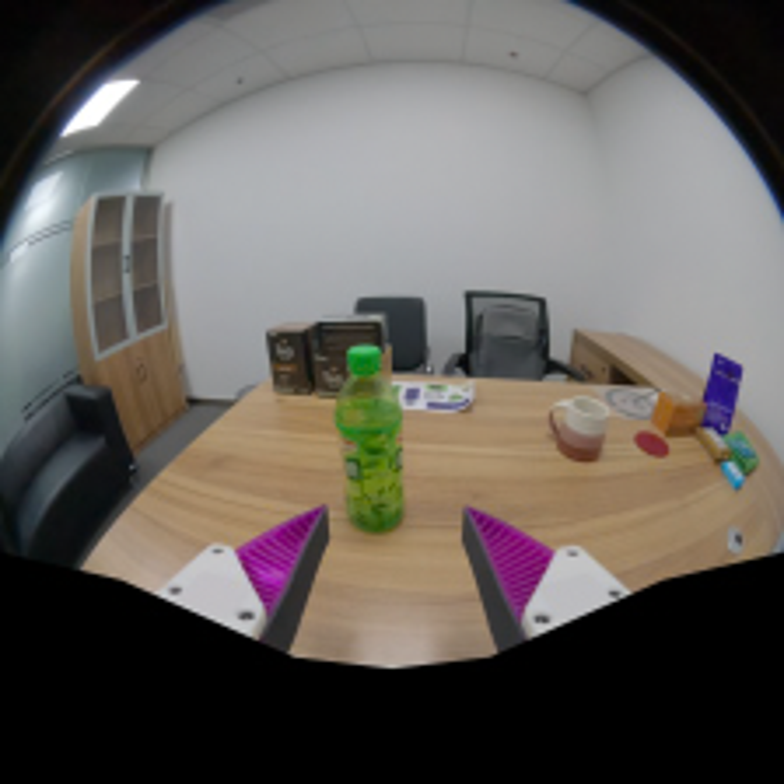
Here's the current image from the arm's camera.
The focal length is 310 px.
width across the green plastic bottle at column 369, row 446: 54 mm.
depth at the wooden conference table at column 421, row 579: 258 mm.
